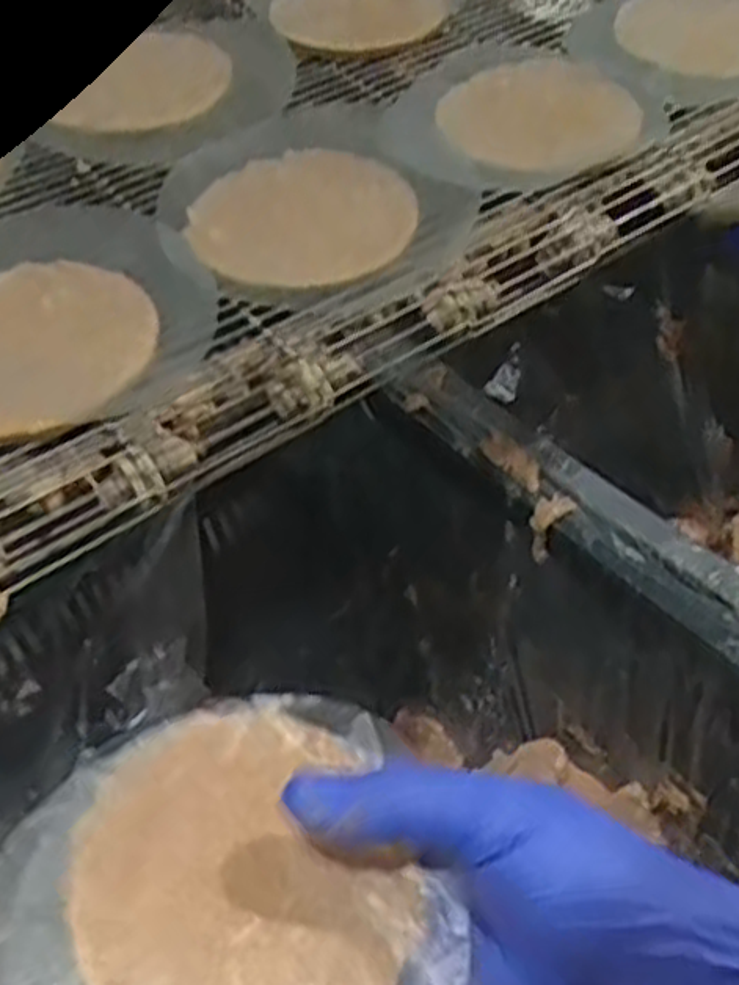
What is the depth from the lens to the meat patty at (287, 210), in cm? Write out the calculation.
Edges: (187, 219), (418, 219)
Physical size across the view: about 9.0 cm
Size in pixels = 418 - 187 = 231 px
Focal length: about 1050 px
Distance from the camera = focal length * physical size / size in pixels = 1050 * 9.0 / 231 = 40.9 cm
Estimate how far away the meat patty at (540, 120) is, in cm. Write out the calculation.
Edges: (435, 114), (644, 114)
Physical size across the view: about 9.2 cm
Size in pixels = 644 - 435 = 209 px
Distance from the camera = focal length * physical size / size in pixels = 1050 * 9.2 / 209 = 46.2 cm
